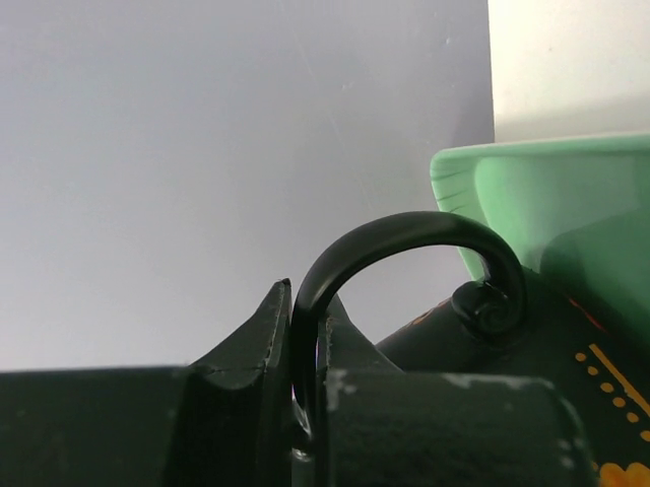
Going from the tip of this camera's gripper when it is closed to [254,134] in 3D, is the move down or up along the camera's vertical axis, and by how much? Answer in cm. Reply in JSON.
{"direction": "up", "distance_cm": 6.2}

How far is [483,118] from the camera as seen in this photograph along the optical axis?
15.0 cm

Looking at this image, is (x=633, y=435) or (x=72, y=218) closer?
(x=633, y=435)

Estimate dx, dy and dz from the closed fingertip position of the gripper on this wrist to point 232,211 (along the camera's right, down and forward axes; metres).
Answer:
(-0.036, -0.034, 0.032)

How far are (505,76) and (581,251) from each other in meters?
0.058

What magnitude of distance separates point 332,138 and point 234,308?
0.114m

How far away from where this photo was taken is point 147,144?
0.498ft

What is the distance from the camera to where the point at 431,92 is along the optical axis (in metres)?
0.158

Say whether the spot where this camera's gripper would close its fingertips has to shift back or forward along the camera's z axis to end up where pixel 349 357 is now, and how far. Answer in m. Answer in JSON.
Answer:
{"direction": "back", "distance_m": 0.068}

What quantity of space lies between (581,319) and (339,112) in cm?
11.0

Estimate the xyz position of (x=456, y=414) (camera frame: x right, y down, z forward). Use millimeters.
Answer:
(10, 13, 31)

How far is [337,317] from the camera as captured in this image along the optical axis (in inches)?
4.26

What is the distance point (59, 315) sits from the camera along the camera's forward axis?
209 millimetres

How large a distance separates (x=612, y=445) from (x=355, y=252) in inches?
3.21

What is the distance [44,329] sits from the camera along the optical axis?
0.698 feet

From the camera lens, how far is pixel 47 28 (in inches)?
4.59

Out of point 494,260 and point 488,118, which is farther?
point 488,118

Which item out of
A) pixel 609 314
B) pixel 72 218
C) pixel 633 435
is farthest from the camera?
pixel 72 218

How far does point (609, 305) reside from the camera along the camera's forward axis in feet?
0.390

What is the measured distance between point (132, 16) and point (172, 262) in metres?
0.110

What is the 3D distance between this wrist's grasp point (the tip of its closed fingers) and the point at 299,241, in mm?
54

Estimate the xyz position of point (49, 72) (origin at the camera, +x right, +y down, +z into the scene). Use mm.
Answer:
(-87, -56, 126)

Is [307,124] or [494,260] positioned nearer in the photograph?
[494,260]

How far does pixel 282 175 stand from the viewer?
0.565 ft

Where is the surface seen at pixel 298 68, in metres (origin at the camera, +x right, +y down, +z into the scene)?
(-0.009, -0.064, 0.142)

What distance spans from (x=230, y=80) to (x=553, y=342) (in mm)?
138

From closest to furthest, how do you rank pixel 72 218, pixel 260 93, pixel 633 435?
pixel 633 435
pixel 260 93
pixel 72 218
